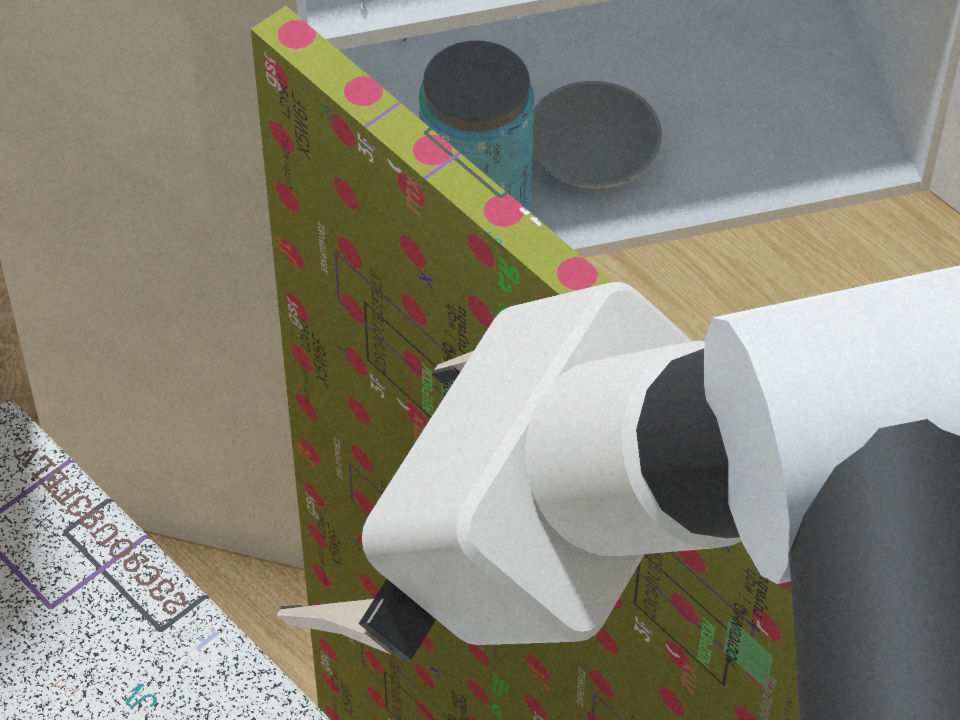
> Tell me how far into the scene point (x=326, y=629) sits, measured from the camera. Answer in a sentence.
Point (x=326, y=629) sits about 2.7 ft away.
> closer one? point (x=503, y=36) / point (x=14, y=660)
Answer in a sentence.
It looks like point (x=14, y=660) is nearer.
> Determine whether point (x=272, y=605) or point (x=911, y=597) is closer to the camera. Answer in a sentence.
Point (x=911, y=597) is closest.
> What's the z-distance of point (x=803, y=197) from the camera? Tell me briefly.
6.7 ft, roughly.
